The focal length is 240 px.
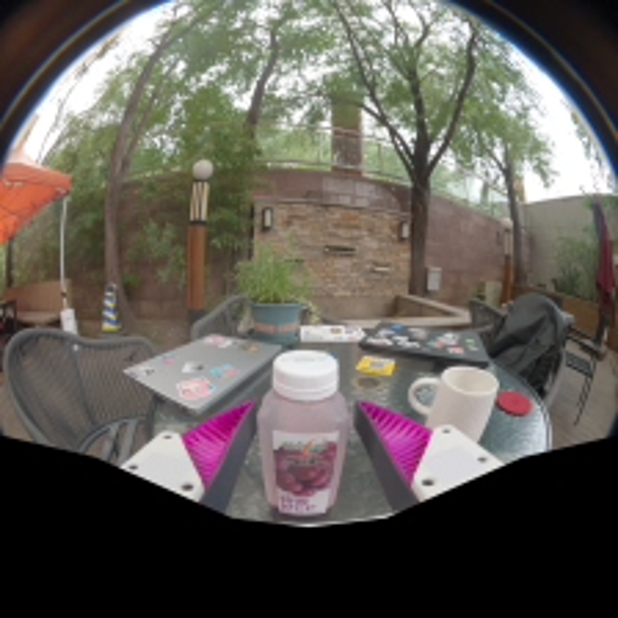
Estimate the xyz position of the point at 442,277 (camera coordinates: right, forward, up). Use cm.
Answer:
(248.8, 403.0, 57.2)

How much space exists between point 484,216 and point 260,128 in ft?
15.788

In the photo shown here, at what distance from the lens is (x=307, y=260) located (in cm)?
348.9

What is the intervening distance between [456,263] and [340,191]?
264.6 cm

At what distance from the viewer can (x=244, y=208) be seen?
2662 mm

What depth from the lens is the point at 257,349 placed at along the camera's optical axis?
560mm

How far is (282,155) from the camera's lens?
3.027m

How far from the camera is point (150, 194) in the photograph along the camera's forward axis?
7.696 feet

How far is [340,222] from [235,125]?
2.117 metres

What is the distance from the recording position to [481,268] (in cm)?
422.7

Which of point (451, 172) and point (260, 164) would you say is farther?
point (451, 172)

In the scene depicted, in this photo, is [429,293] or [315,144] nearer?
[315,144]

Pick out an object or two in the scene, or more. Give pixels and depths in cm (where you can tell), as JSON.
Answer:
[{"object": "dark bag", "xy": [525, 337]}, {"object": "small clear bottle", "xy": [304, 437]}, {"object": "metal mesh chair", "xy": [70, 387]}, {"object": "white mug", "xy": [456, 401], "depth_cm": 22.9}, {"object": "potted plant", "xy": [274, 285], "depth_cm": 61.4}, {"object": "grey patio table", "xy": [371, 417]}]

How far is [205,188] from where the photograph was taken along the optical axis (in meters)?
2.197

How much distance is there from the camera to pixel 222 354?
0.510 m

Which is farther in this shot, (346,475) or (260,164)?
(260,164)

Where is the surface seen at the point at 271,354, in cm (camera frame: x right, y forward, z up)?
(-8.8, 53.4, -10.6)

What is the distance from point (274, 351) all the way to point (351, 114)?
169.00 inches
